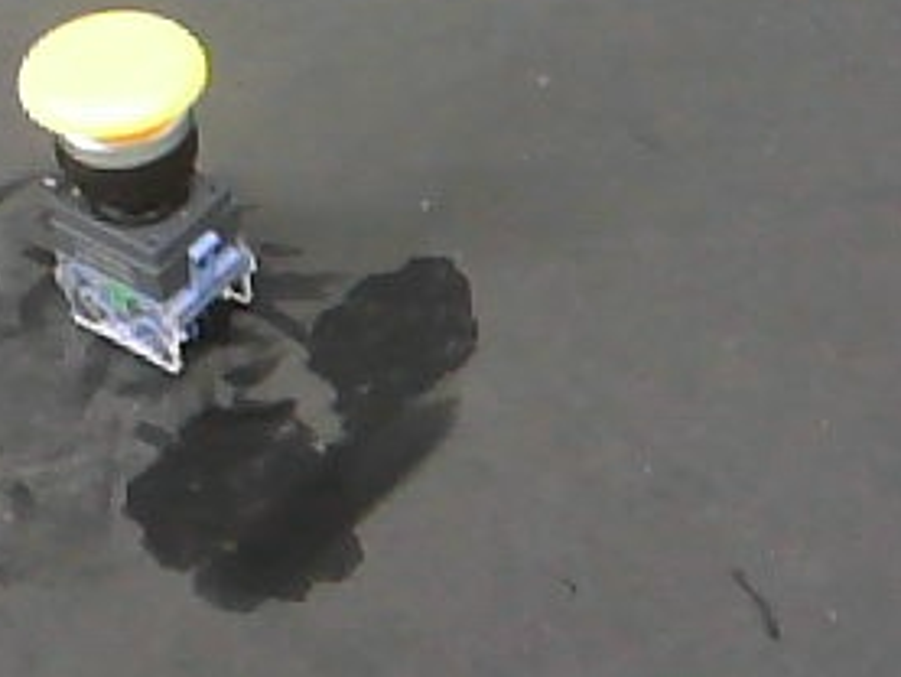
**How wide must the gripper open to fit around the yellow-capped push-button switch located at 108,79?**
1.5 inches.

